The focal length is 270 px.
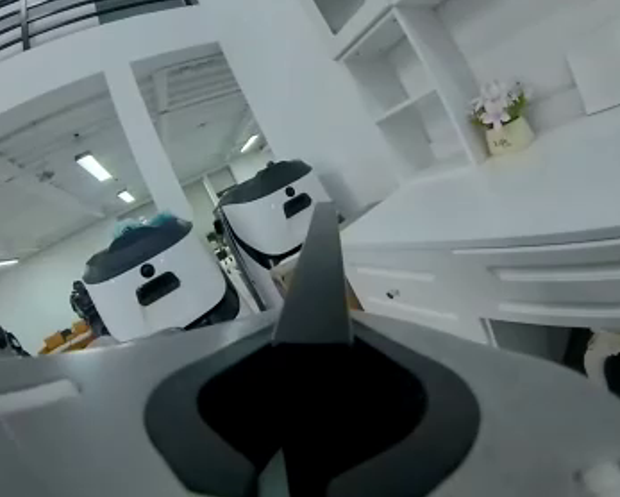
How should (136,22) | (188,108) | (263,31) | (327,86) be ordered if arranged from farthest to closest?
(188,108) → (136,22) → (263,31) → (327,86)

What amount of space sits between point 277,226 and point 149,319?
663mm

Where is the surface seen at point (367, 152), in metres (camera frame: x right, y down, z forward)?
(0.279, -0.457, 1.229)

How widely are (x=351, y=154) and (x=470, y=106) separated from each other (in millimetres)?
780

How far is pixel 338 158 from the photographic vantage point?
4.686ft

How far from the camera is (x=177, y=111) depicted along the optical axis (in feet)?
9.55

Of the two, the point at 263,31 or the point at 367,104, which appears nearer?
the point at 367,104

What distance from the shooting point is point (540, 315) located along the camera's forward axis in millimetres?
329

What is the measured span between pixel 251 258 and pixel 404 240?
3.294 ft

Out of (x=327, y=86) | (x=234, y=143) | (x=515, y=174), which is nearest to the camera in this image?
(x=515, y=174)

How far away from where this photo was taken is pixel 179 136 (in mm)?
3740

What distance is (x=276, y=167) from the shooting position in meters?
1.31

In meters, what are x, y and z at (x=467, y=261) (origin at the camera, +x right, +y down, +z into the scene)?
(0.242, 0.030, 0.390)

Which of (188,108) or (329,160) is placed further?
(188,108)

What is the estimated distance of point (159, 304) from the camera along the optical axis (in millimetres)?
965

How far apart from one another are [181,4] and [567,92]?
296.5cm

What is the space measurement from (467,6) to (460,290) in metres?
0.81

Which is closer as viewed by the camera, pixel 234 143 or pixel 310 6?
pixel 310 6

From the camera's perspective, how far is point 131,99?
156.5 centimetres

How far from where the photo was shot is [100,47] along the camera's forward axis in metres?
1.39

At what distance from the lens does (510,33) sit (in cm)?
48.6

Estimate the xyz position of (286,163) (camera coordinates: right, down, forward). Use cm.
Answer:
(-12.4, -43.2, 134.0)

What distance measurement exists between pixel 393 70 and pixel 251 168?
15.262 ft
